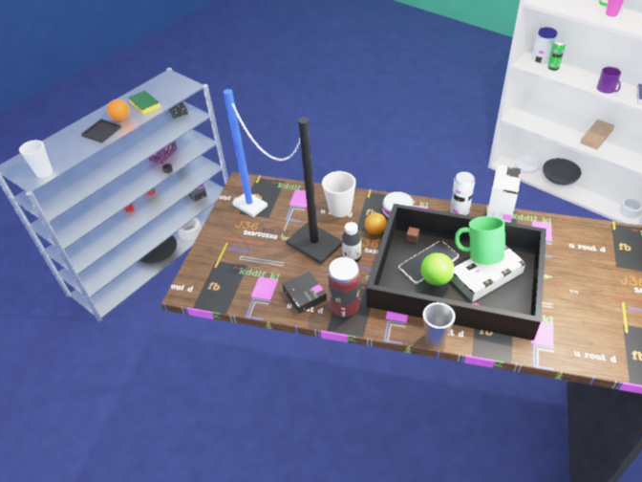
The photo places the cup located at (438, 318) at a depth of 4.5 ft.
Of the two, the can located at (462, 193) and the jar located at (344, 287), the farther is the can.
The photo places the surface at (331, 203) at a depth of 5.4 ft.
Measured from the camera, the surface at (374, 226) is 5.2 ft away.
The bottle located at (352, 242) sits 4.9 ft from the camera.
